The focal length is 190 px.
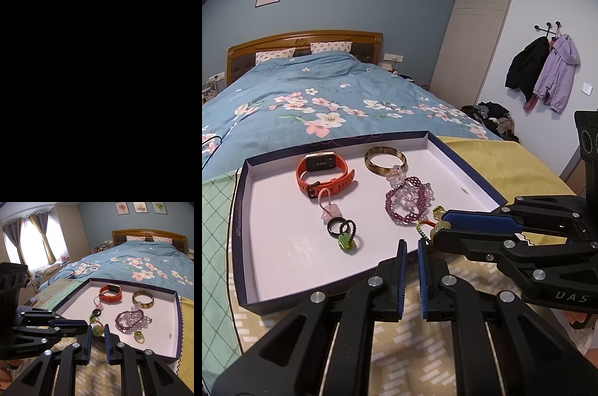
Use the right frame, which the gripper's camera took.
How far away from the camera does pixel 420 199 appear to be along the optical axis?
0.22 m

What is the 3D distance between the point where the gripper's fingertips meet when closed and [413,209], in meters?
0.09

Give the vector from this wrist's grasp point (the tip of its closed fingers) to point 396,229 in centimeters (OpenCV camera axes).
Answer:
(-1.3, -0.1, 6.3)

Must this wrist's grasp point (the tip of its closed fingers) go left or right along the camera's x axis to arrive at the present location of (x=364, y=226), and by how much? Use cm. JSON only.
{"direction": "left", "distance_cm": 4.5}

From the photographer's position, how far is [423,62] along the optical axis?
2.05m

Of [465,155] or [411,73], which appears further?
[411,73]

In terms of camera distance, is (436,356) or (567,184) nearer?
(436,356)

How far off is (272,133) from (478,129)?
79.0cm

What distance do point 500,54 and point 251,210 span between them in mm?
2188

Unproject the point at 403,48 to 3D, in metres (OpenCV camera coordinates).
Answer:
(0.008, -1.888, 1.808)

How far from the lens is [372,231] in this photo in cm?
18.7

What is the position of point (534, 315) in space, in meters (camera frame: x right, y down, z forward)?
(0.051, 0.046, 0.048)

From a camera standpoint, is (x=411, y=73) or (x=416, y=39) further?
(x=411, y=73)

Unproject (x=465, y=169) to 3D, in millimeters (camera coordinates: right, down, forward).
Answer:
(98, -43, 267)

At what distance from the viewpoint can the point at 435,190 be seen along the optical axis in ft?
0.82

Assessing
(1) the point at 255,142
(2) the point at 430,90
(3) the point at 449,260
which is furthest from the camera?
(2) the point at 430,90

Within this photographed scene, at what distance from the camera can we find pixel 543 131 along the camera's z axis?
1178 mm

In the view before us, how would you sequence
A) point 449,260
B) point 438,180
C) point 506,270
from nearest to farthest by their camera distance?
point 506,270, point 449,260, point 438,180

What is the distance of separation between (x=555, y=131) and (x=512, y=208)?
1614 mm

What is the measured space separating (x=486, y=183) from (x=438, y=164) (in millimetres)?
91

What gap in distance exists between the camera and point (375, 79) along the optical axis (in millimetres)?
1133

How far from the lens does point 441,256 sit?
18.1 centimetres

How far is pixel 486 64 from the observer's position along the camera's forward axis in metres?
1.46

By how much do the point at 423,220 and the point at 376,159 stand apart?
0.403ft

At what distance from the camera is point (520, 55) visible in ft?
3.35

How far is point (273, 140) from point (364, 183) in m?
0.31

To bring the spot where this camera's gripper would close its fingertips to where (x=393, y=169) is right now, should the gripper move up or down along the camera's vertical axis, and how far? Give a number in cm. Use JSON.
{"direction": "up", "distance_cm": 7.1}
